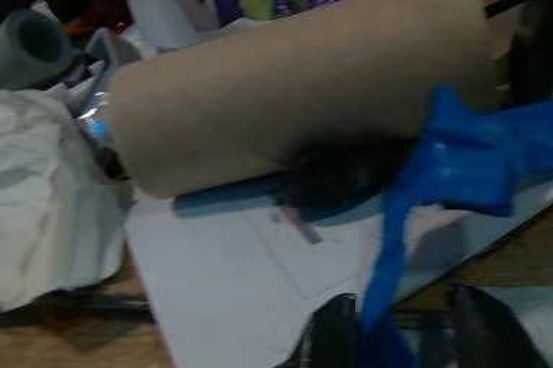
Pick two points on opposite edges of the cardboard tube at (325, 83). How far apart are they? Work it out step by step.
True span ~ 3.0 cm
Opposite edges: (305, 12), (340, 137)
Apparent span = sqrt((340 - 305)**2 + (137 - 12)**2) = 130 px
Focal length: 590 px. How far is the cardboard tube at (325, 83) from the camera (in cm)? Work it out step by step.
Distance from the camera = focal length * true span / apparent span = 590 * 3.0 / 130 = 13.6 cm
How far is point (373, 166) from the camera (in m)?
0.140
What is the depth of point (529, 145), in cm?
12.6
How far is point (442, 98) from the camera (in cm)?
12.9
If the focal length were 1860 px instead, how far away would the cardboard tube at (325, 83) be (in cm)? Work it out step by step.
Distance from the camera = focal length * true span / apparent span = 1860 * 3.0 / 130 = 42.9 cm
